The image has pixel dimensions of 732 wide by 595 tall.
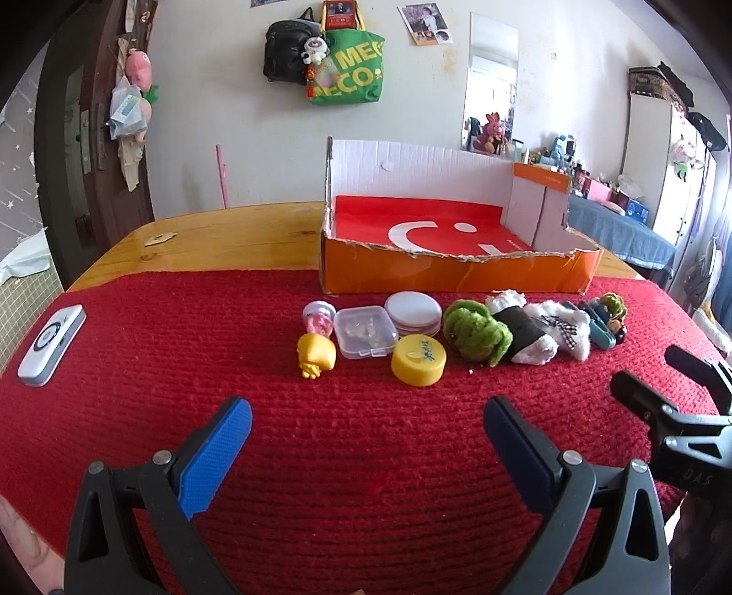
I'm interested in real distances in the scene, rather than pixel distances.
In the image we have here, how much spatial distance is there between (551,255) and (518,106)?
150.1 centimetres

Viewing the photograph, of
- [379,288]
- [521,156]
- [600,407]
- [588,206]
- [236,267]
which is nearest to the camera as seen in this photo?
[600,407]

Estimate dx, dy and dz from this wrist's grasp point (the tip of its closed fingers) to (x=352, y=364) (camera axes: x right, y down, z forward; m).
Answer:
(-0.008, -0.009, 0.025)

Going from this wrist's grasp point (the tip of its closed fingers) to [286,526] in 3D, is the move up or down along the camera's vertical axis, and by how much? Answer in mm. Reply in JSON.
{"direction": "down", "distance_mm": 46}

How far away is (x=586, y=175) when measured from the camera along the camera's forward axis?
1.005m

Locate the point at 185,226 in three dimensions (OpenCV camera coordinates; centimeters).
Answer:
(-29.4, -14.7, 37.2)

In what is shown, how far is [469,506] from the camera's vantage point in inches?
3.61

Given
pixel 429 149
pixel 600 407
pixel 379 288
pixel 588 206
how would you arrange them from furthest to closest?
1. pixel 588 206
2. pixel 429 149
3. pixel 379 288
4. pixel 600 407

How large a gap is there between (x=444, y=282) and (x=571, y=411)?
129 millimetres

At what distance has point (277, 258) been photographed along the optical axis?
267mm

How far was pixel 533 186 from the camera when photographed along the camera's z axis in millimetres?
304

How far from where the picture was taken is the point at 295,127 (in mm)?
1078

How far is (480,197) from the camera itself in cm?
36.6

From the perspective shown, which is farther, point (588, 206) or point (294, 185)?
point (294, 185)

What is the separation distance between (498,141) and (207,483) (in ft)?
5.069

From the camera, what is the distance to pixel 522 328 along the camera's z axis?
0.516ft

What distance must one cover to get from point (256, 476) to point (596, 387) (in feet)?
0.678

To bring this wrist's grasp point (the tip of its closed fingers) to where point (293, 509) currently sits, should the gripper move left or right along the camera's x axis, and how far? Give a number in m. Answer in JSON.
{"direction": "left", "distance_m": 0.029}

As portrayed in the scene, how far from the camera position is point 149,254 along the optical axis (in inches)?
11.46

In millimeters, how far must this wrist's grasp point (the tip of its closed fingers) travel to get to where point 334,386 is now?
20

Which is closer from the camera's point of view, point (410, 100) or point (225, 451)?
point (225, 451)

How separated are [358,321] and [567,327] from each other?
0.148 meters

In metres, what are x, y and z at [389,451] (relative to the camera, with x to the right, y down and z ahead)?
(0.010, 0.059, 0.113)

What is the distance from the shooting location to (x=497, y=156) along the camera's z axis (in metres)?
1.115

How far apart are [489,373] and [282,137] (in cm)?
138.5

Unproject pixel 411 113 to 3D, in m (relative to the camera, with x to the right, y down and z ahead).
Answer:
(0.216, -0.977, 1.075)

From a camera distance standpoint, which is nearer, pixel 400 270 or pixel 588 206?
pixel 400 270
